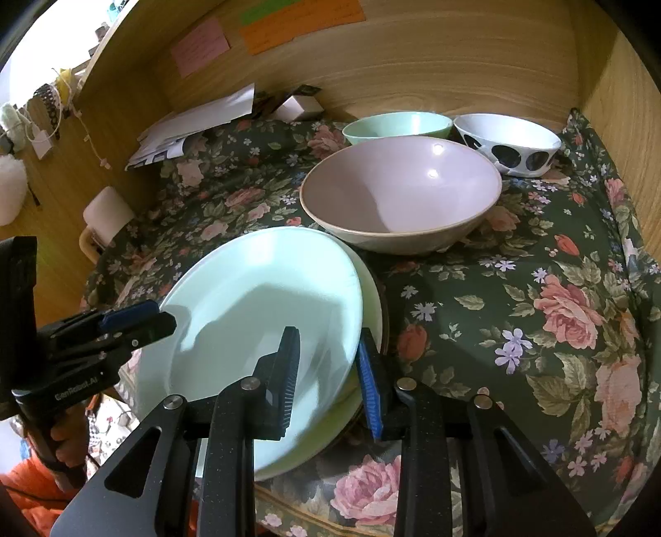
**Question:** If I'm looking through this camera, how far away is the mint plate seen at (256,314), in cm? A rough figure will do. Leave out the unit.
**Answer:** 17

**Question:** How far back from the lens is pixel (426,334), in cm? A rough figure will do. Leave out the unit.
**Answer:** 14

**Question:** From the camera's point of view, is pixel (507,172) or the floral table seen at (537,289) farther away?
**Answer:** pixel (507,172)

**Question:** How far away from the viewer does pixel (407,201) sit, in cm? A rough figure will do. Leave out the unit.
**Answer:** 22

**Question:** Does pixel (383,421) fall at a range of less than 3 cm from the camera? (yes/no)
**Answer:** no

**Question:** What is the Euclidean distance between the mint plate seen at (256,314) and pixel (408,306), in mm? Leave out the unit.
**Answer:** 103

